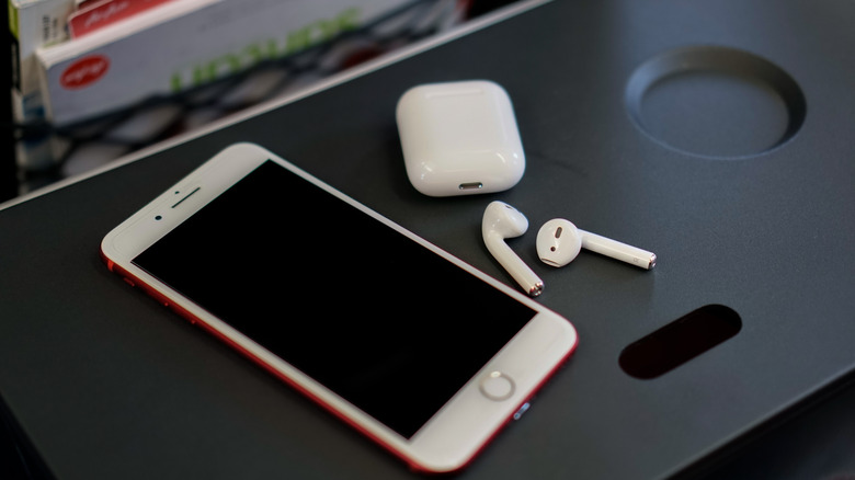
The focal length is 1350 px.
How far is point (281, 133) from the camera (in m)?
0.489
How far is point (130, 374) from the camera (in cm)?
42.4
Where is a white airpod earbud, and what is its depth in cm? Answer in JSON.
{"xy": [576, 239], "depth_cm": 44.3}
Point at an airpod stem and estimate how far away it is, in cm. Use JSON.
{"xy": [617, 250], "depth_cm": 44.5}
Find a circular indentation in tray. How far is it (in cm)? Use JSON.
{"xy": [716, 101], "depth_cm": 50.7}
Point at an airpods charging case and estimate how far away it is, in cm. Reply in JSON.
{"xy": [459, 138], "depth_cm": 46.2}
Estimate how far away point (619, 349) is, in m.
0.428
